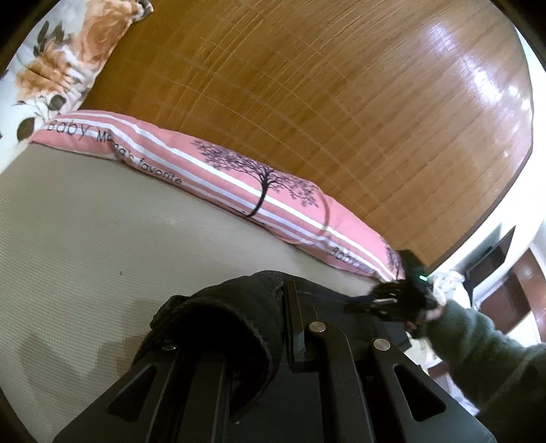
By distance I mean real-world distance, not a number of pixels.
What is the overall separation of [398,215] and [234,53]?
70.8 centimetres

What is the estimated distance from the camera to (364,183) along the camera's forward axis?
56.8 cm

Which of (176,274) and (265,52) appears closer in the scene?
(176,274)

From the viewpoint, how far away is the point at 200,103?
382 mm

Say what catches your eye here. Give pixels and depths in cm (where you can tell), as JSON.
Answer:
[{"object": "pants", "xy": [222, 317], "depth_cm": 7.0}, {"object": "floral pillow", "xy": [68, 57]}, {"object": "green sleeve", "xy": [484, 347]}, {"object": "wooden headboard", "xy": [324, 102], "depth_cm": 40.1}, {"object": "long pink striped pillow", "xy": [238, 184], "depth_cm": 31.5}]

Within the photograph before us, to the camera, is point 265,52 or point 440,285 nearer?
point 265,52

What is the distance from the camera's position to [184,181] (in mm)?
282

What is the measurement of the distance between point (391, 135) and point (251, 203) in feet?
1.41

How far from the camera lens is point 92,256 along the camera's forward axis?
14.1 centimetres

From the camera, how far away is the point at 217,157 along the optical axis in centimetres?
29.3

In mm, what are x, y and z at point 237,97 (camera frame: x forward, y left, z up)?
(385, 78, 294)

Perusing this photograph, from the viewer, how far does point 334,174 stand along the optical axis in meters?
0.54

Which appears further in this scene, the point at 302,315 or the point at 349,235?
the point at 349,235

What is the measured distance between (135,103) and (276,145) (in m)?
0.37

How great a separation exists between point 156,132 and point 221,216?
0.16 m

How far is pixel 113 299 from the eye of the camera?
0.14 metres

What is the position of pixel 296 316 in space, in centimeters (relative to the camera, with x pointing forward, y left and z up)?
(8.6, -1.0, -3.6)

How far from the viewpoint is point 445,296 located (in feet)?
3.26
